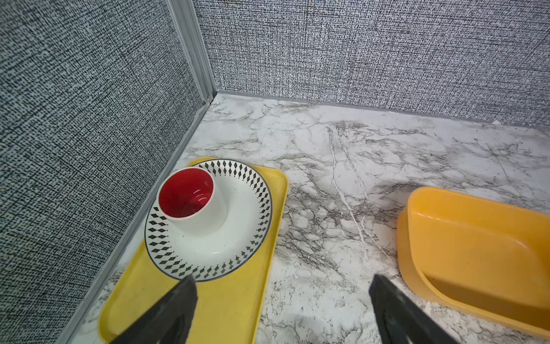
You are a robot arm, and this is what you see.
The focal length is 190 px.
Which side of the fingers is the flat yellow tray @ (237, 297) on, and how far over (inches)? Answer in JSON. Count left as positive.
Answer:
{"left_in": 2.5}
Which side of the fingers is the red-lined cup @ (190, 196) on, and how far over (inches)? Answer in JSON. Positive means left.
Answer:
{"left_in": 5.9}
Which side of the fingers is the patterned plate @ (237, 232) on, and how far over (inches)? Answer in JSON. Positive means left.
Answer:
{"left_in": 2.9}
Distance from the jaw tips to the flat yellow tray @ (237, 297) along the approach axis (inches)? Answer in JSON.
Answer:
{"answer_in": 4.4}
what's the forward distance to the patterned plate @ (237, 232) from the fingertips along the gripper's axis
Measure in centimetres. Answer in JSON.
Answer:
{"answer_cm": 18.6}
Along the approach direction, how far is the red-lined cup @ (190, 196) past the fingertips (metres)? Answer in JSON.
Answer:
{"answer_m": 0.207}
